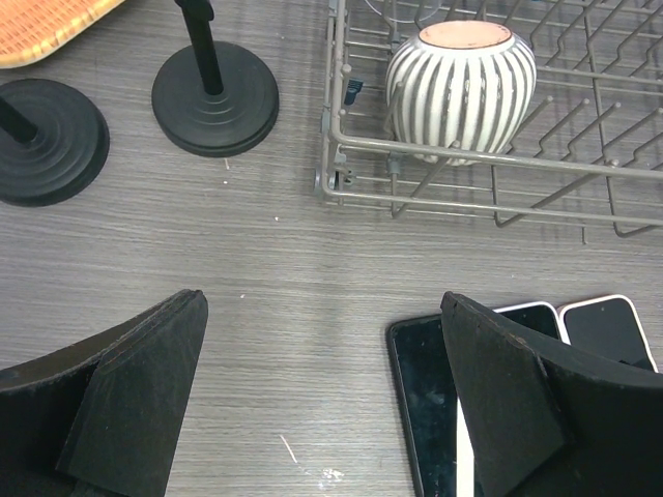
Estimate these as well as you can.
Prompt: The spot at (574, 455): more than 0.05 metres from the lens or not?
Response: yes

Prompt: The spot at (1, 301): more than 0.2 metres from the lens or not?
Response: yes

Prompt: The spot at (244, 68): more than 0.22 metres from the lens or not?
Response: yes

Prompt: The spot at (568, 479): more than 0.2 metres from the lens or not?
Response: no

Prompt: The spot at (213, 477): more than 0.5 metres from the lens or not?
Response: no

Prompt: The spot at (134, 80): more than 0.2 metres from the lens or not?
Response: yes

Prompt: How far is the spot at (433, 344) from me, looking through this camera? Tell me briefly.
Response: The depth is 0.333 metres.

